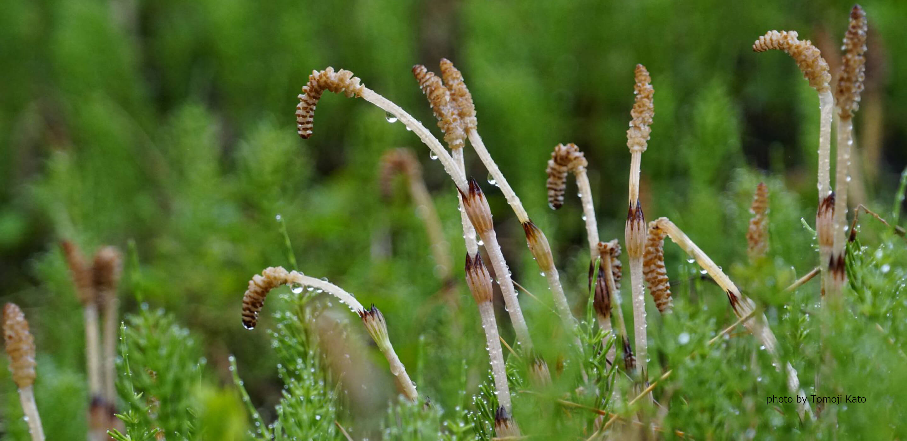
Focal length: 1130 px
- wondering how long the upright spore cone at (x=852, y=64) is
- About 3.2 centimeters
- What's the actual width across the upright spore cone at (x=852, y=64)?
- About 0.7 centimeters
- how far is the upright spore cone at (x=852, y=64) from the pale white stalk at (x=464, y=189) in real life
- About 11.9 centimeters
